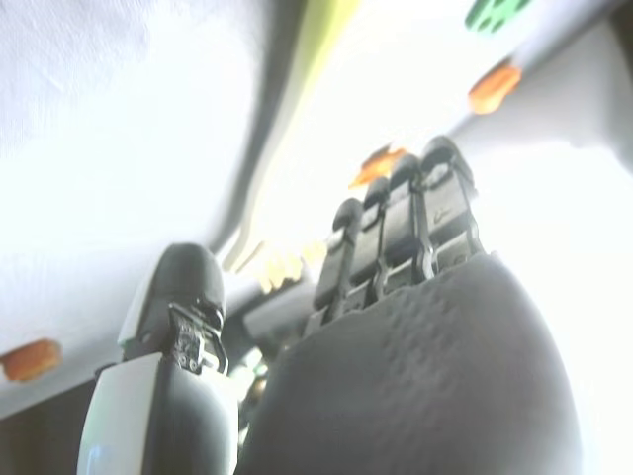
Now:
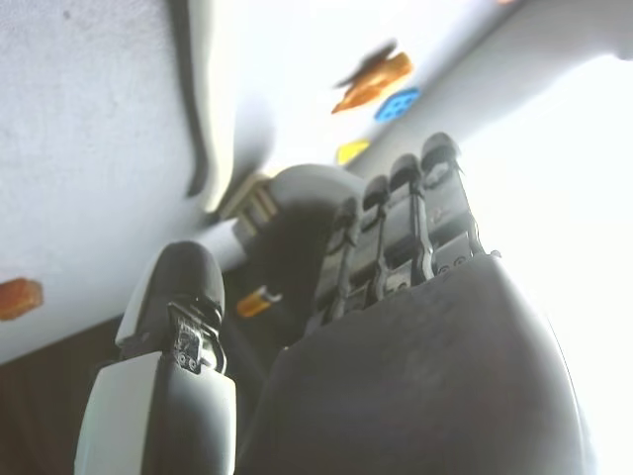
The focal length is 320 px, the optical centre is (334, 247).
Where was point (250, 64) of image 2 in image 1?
[292, 164]
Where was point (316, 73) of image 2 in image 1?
[336, 165]
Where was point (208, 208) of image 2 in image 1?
[227, 268]
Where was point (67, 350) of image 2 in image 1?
[50, 411]
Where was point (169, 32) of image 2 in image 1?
[246, 149]
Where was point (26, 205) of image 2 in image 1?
[84, 274]
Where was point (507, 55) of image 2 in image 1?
[481, 145]
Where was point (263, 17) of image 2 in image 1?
[311, 135]
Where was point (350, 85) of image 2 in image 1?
[359, 170]
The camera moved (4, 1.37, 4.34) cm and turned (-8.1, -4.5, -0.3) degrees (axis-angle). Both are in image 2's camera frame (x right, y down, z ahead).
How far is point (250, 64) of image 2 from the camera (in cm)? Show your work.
Match in image 1: (292, 164)
Lens distortion: small
Corrected for the turn = (292, 164) rotated by (8.1, 4.5, 0.3) degrees = (317, 114)
Disparity in x = 317 - 250 = 67 px
Pixels from centre = 317 - 334 = -17 px
Depth = (focal length * move right - pixels from centre * move ahead) / disparity = (320 * 4 - (-17) * 4.34) / 67 = (1280 - (-73.78)) / 67 = 1353.78 / 67 = 20.2 cm
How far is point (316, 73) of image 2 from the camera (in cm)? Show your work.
Match in image 1: (336, 165)
Lens distortion: small
Corrected for the turn = (336, 165) rotated by (8.1, 4.5, 0.3) degrees = (363, 114)
Disparity in x = 363 - 316 = 47 px
Pixels from centre = 363 - 334 = 29 px
Depth = (focal length * move right - pixels from centre * move ahead) / disparity = (320 * 4 - 29 * 4.34) / 47 = (1280 - 125.86) / 47 = 1154.14 / 47 = 24.6 cm
